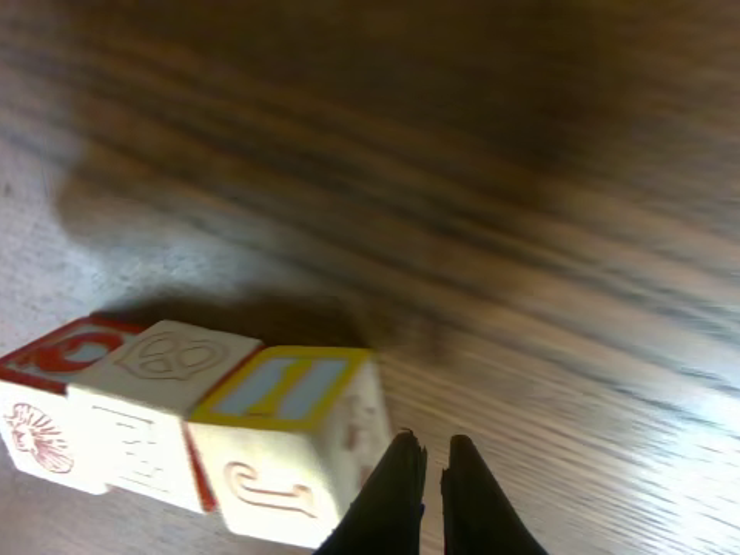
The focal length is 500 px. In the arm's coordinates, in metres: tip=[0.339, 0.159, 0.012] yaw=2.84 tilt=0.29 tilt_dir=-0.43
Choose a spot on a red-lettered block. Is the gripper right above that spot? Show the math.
Red-lettered block: at (25, 380)
Going straight down, the gripper lands at: (457, 394)
Error right in the picture ~ -0.097 m
Error up in the picture ~ 0.001 m
Picture right, in the arm's axes = (cos(yaw), sin(yaw)) = (cos(2.84), sin(2.84)) = (-0.955, 0.297)
Picture up, in the arm's axes = (-sin(yaw), cos(yaw)) = (-0.297, -0.955)
Move = error right * picture right + error up * picture up = -0.097 * (-0.955, 0.297) + 0.001 * (-0.297, -0.955) = (0.092, -0.030) m
New position = tip + move = (0.339, 0.159) + (0.092, -0.030) = (0.431, 0.129) m
Distance to move = sqrt(0.092**2 + (-0.030)**2) = 0.097 m
Lined up (within 0.02 m)? 0.097 >= 0.02, so no
